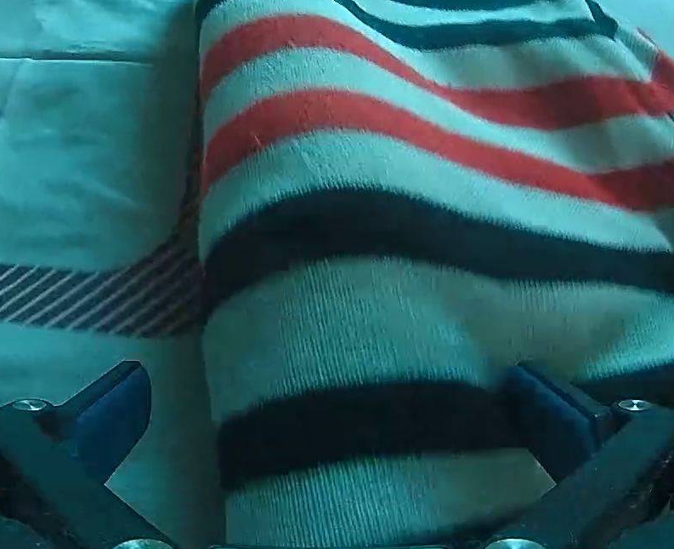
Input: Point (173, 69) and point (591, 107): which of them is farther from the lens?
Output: point (173, 69)
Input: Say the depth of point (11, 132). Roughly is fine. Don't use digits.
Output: twenty centimetres
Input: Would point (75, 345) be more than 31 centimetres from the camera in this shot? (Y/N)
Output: N
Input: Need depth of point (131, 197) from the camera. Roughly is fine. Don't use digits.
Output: twenty centimetres
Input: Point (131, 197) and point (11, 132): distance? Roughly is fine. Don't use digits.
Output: five centimetres
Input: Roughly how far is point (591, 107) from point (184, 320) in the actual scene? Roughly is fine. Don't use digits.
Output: fifteen centimetres
